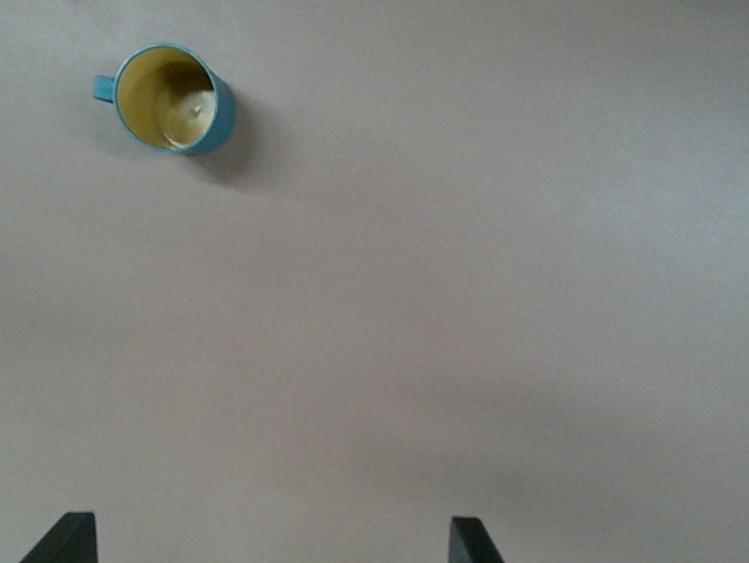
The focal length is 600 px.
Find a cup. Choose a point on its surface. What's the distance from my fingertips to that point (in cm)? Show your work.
Where the fingertips would meet: at (278, 529), depth ≈ 16.4 cm
Cup: at (170, 98), depth ≈ 54.6 cm
Forward = object depth − fingertip depth = 54.6 − 16.4 = 38.2 cm
Right of the fingertips ≈ -12.4 cm
Down from the fingertips ≈ -25.3 cm
Total distance = √(forward² + right² + down²) = √(38.2² + (-12.4)² + (-25.3)²) = 47.5 cm
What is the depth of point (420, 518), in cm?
61.6
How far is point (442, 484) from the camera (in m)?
0.61
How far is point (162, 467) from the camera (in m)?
0.62
